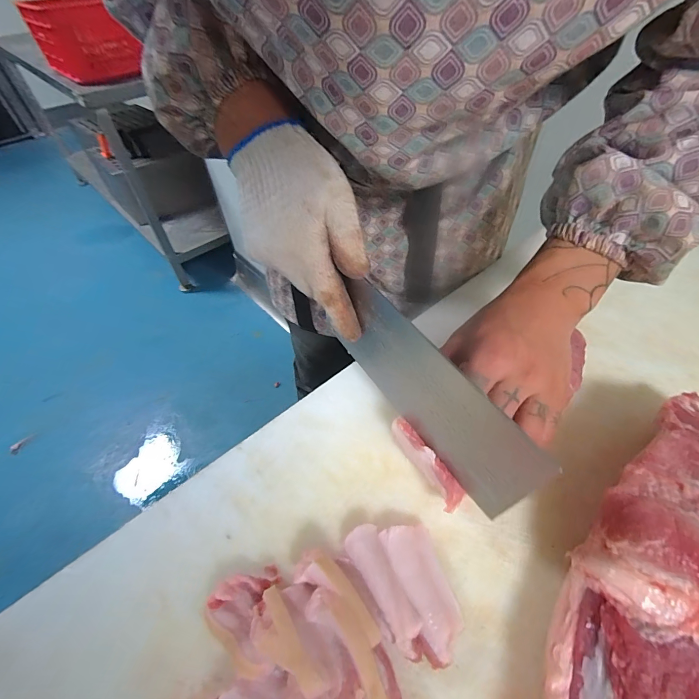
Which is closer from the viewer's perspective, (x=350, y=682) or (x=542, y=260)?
(x=350, y=682)

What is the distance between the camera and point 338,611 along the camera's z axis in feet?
0.739

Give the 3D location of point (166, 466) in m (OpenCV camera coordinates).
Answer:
(-0.596, 0.381, 1.145)

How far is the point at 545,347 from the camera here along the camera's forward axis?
0.267m

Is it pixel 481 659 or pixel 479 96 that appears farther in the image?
pixel 481 659

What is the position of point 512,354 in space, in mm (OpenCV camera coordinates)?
(120, 4, 257)

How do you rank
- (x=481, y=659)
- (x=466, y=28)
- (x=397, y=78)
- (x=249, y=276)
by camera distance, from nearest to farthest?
1. (x=466, y=28)
2. (x=397, y=78)
3. (x=481, y=659)
4. (x=249, y=276)

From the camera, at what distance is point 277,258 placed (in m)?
0.274

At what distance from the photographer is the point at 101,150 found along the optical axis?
1.558 metres

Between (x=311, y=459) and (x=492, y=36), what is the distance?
1.047ft

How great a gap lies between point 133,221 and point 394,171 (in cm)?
190.5

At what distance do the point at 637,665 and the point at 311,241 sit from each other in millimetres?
321

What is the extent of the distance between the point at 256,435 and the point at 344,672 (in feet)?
0.651

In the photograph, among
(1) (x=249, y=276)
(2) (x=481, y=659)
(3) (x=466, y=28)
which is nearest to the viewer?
(3) (x=466, y=28)

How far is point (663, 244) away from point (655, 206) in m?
0.030

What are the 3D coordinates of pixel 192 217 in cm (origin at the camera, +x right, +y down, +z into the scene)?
(-73.2, -61.8, 163.7)

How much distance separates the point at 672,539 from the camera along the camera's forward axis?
20.8cm

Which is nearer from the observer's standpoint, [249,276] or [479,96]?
[479,96]

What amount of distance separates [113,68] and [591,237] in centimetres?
156.3

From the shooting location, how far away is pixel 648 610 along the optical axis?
202 mm

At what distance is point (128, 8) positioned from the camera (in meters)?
0.262

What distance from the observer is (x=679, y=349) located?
0.390 meters

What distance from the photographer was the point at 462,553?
0.896 feet
